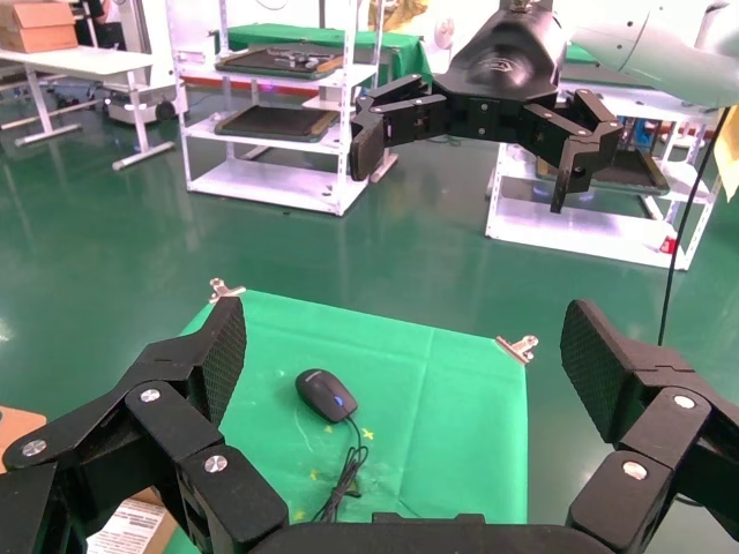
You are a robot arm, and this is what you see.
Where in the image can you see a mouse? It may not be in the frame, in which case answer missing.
(327, 394)
